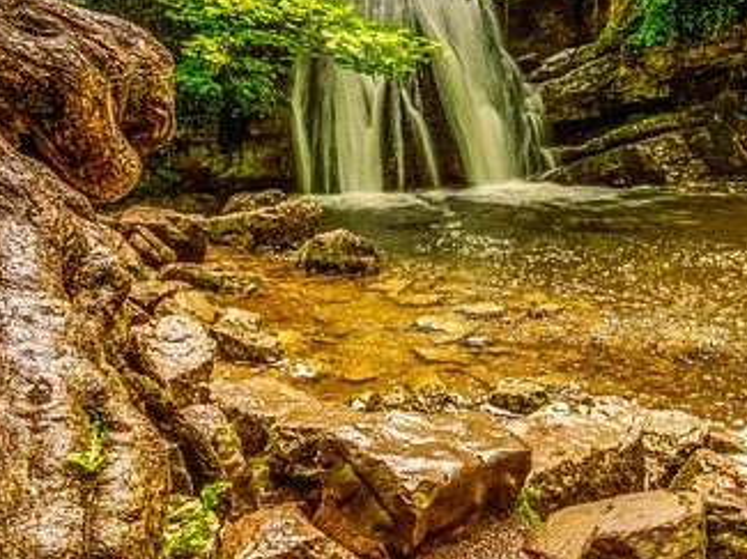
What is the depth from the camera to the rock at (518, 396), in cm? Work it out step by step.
Opposite edges: (488, 394), (549, 399)
Actual size across the line of sight ≈ 34.6 cm
Apparent size = √((549 - 488)² + (399 - 394)²) = 61 px
Focal length ≈ 720 px
Distance from the camera = focal length · actual size / apparent size = 720 · 34.6 / 61 = 408.4 cm
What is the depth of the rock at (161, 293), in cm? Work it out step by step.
Opposite edges: (128, 297), (188, 287)
Actual size across the line of sight ≈ 38.1 cm
Apparent size = √((188 - 128)² + (297 - 287)²) = 61 px
Distance from the camera = focal length · actual size / apparent size = 720 · 38.1 / 61 = 449.7 cm
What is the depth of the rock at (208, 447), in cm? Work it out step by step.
Opposite edges: (191, 403), (231, 483)
Actual size across the line of sight ≈ 28.7 cm
Apparent size = √((231 - 191)² + (483 - 403)²) = 89 px
Distance from the camera = focal length · actual size / apparent size = 720 · 28.7 / 89 = 232.2 cm
